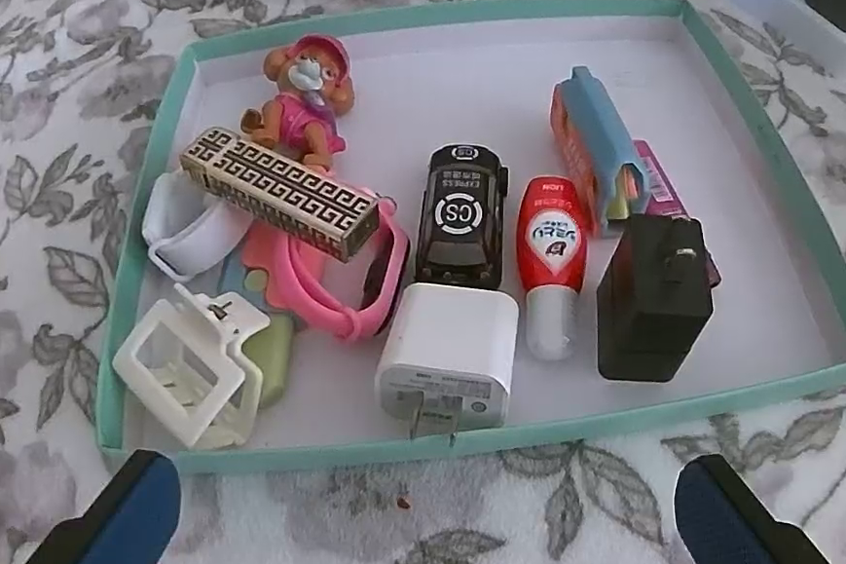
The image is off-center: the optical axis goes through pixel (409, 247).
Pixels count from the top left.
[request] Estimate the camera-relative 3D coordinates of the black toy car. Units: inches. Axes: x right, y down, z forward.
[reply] [0.6, -0.9, 8.7]
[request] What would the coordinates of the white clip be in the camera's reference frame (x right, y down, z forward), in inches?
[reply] [-3.2, 1.3, 7.9]
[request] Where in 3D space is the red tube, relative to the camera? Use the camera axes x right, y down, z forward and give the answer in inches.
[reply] [1.9, -0.6, 8.7]
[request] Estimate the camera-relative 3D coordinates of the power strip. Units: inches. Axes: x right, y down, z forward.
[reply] [9.7, -7.0, 11.9]
